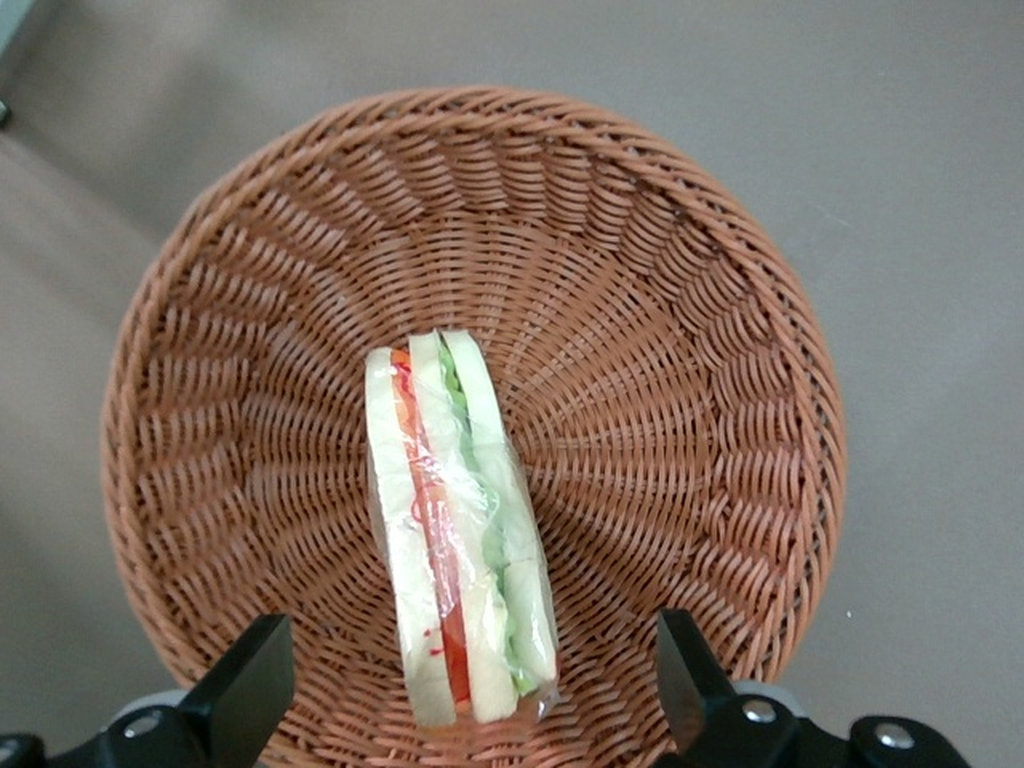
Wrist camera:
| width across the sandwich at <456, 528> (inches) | 2.0 |
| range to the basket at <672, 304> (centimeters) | 27.6 |
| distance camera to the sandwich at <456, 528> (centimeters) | 20.2 |
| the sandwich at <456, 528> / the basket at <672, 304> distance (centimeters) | 14.2 |
